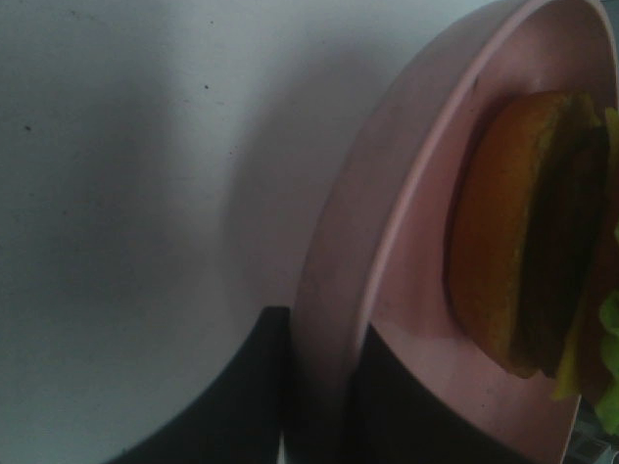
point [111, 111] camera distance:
0.15m
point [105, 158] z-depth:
0.15m
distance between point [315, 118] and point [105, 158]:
0.09m
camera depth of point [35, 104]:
0.13m
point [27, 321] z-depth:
0.14m
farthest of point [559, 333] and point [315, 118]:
Point [315, 118]
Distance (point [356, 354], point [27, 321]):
0.10m
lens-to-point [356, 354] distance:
0.09m
